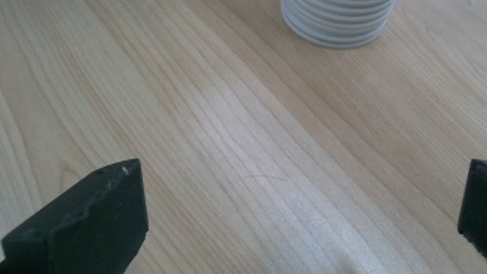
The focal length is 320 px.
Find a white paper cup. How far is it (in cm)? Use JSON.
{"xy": [337, 5], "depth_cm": 17.7}
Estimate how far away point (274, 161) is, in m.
0.16
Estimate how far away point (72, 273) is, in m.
0.06
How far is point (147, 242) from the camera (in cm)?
14.1
